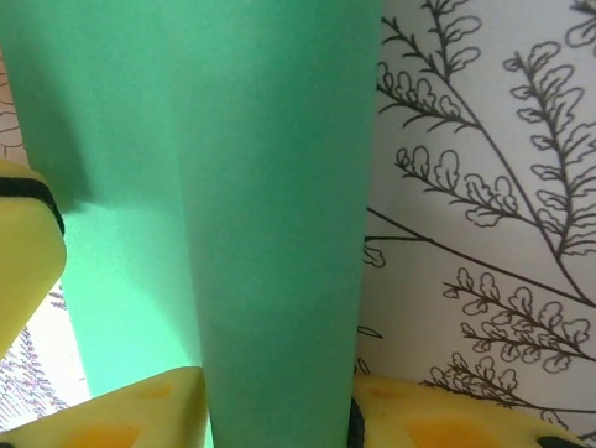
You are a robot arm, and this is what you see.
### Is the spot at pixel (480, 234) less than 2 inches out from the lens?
no

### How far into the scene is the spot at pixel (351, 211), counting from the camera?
63 millimetres

